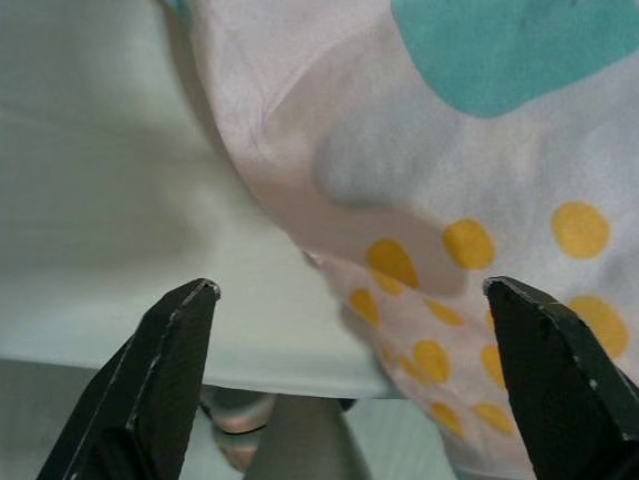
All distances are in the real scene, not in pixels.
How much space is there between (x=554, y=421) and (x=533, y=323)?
0.72 inches

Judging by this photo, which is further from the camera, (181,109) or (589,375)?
(181,109)

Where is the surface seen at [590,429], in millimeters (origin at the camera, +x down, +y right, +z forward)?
(30, 44, 71)

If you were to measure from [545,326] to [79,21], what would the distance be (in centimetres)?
28.1

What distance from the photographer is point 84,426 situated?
6.6 cm

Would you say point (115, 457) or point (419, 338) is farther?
point (419, 338)

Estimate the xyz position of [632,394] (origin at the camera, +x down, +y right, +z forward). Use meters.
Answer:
(0.024, 0.050, 0.070)

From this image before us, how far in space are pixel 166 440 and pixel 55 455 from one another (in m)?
0.019

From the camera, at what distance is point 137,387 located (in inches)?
2.82

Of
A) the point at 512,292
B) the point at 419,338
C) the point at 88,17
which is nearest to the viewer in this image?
the point at 512,292

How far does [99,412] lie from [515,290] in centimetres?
8.2

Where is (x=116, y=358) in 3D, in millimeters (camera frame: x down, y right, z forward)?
(20, -34, 76)

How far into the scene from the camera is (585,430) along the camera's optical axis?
0.072 metres

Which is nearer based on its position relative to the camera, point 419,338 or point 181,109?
point 419,338

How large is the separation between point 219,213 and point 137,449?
0.718 ft

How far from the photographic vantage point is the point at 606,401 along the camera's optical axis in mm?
69

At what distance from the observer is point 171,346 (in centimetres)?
8.0

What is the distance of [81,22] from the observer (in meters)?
0.254

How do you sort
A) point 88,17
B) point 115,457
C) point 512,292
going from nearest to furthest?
1. point 115,457
2. point 512,292
3. point 88,17

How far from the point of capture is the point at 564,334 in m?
0.079

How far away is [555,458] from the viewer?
0.080 m

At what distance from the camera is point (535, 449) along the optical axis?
8.6 centimetres

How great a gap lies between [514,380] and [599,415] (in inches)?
1.07
